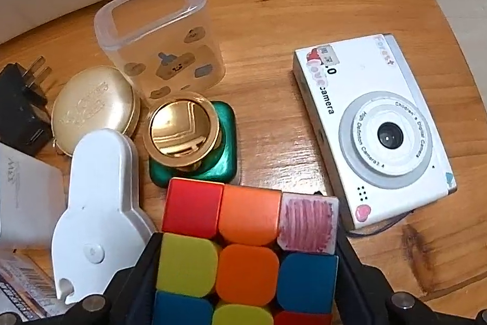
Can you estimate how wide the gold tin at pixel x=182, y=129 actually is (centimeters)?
Width-wise, the gold tin at pixel x=182, y=129 comes in at 2.9cm.

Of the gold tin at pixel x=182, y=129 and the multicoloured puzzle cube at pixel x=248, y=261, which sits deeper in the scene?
Ranking the gold tin at pixel x=182, y=129 and the multicoloured puzzle cube at pixel x=248, y=261 by depth, the farther comes out as the gold tin.

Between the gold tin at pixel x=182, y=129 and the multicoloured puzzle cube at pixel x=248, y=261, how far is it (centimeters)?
From the multicoloured puzzle cube at pixel x=248, y=261 to the gold tin at pixel x=182, y=129 it is 5.3cm.

